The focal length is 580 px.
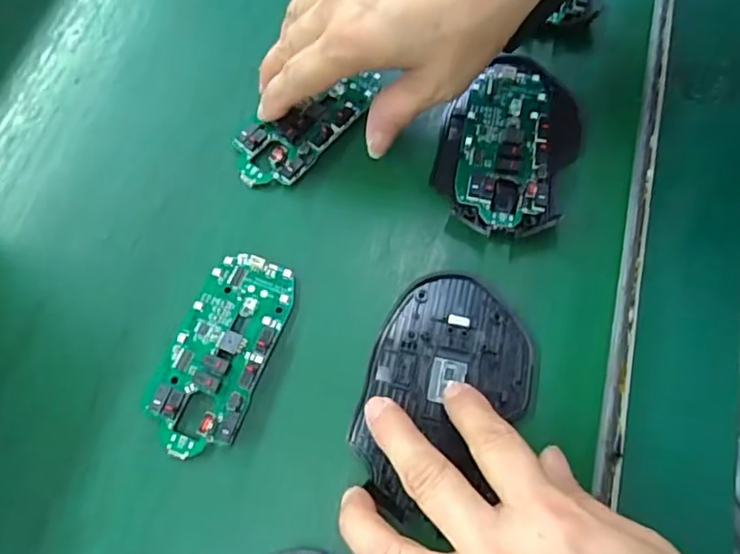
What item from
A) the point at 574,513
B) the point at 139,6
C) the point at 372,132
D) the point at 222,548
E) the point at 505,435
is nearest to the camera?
the point at 574,513

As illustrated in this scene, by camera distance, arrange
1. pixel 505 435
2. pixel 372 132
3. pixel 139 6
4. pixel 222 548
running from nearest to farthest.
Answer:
pixel 505 435
pixel 222 548
pixel 372 132
pixel 139 6

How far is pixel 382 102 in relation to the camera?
0.961ft

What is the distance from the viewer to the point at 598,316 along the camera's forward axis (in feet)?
0.965

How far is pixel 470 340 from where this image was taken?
282mm

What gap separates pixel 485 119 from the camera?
0.321m

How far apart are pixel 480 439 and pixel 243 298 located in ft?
0.436

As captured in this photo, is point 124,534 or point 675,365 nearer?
point 124,534

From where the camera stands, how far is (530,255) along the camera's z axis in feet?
0.988

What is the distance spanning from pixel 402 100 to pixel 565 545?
20.3 centimetres

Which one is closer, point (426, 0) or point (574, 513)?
point (574, 513)

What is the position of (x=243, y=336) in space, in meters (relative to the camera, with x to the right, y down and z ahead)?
(-0.061, 0.029, 0.281)

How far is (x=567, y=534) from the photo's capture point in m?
0.186

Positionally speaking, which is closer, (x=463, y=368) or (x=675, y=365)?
(x=463, y=368)

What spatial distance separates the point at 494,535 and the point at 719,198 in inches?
8.96

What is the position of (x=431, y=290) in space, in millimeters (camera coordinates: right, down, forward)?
(30, 7, 289)

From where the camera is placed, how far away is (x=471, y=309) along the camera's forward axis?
28.6cm

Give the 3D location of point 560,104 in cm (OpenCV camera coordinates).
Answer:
(10.8, -9.7, 33.0)

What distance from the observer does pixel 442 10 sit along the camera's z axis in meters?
0.235

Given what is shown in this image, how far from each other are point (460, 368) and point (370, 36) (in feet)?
0.506

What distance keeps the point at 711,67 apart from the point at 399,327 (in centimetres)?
24.1

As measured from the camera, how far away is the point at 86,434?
27.0 centimetres

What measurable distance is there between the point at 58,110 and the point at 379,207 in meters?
0.189
